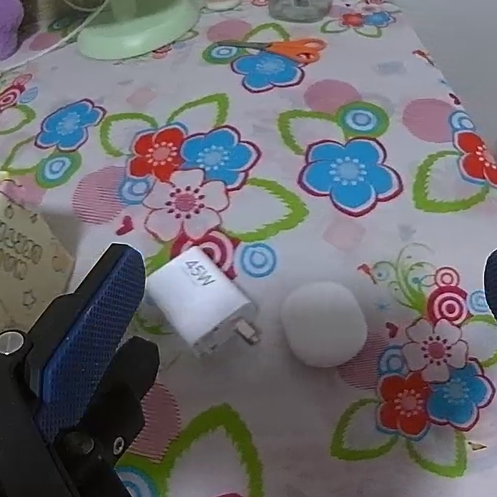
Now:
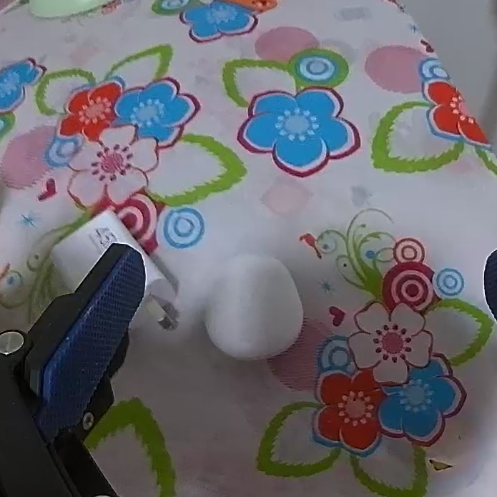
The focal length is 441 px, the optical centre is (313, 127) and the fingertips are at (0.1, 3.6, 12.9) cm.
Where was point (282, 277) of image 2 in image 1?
[346, 300]
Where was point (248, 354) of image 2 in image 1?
[321, 363]
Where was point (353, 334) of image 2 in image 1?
[405, 344]
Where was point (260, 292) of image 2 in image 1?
[328, 312]
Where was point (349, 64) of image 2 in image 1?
[389, 116]
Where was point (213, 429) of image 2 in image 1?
[293, 425]
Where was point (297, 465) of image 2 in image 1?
[364, 450]
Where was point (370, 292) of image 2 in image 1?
[417, 310]
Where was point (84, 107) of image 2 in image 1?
[151, 150]
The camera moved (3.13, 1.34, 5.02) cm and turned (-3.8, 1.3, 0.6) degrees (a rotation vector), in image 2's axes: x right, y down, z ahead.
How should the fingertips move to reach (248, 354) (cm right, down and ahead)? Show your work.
In image 1: (321, 363)
Lens distortion: too large to triangulate
Depth by eye: about 17.7 cm
Right of the camera: about -2.9 cm
Down from the camera: about 10.2 cm
Offset = (right, down, depth) - fingertips = (-2.9, 10.2, 17.7) - (0.1, 3.6, 12.9) = (-3.0, 6.6, 4.8) cm
Between the fingers? no
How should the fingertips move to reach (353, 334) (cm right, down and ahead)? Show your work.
In image 1: (405, 344)
Lens distortion: too large to triangulate
Depth by eye: about 19.4 cm
Right of the camera: about 1.9 cm
Down from the camera: about 9.9 cm
Offset = (right, down, depth) - fingertips = (1.9, 9.9, 19.4) - (0.1, 3.6, 12.9) = (1.8, 6.3, 6.5) cm
Between the fingers? no
